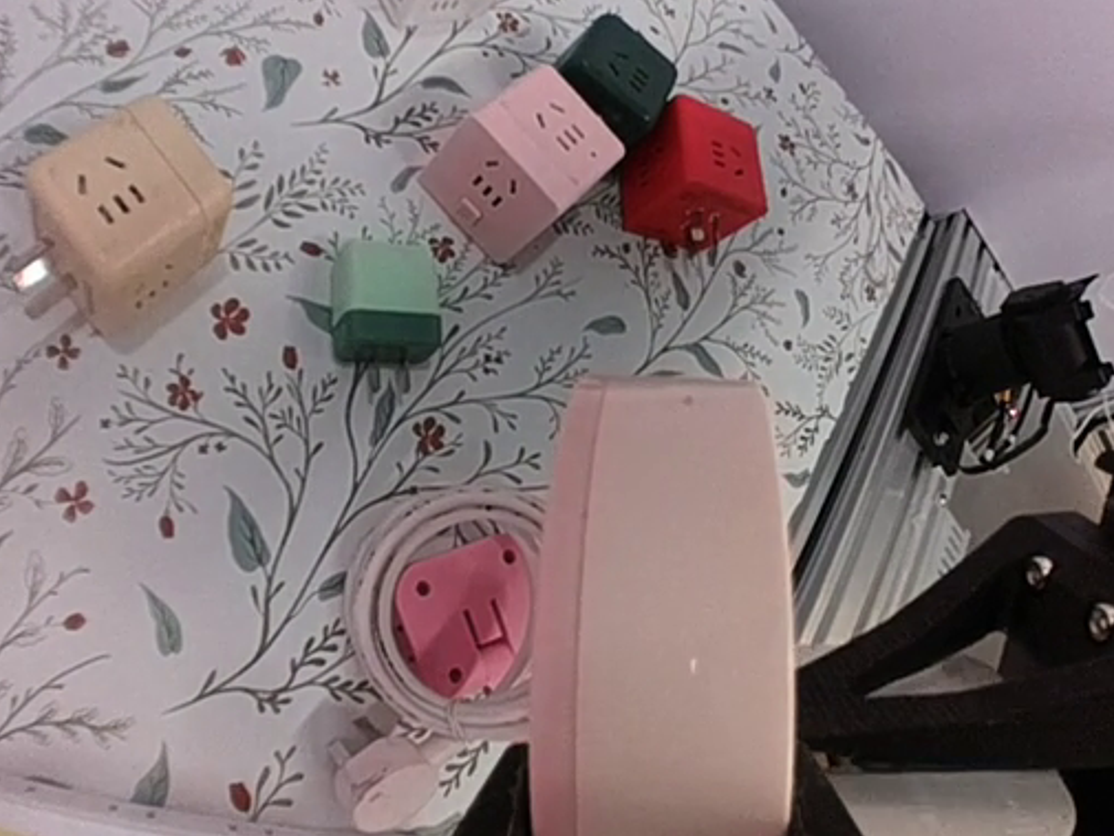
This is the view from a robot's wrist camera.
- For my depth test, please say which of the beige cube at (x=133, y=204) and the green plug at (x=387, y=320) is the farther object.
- The green plug.
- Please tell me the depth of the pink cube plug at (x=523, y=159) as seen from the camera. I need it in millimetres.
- 300 mm.
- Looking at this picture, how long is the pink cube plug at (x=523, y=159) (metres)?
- 0.081 m.
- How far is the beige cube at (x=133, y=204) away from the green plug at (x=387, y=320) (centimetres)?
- 10.9 cm.
